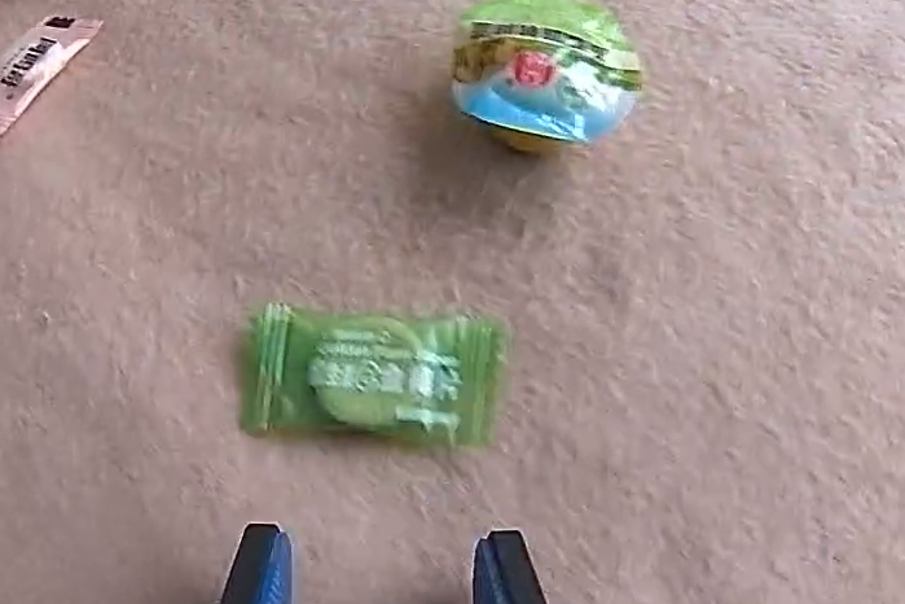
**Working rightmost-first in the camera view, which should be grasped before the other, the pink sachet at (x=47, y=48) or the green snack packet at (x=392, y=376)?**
the green snack packet

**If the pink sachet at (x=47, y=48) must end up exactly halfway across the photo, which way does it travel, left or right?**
right

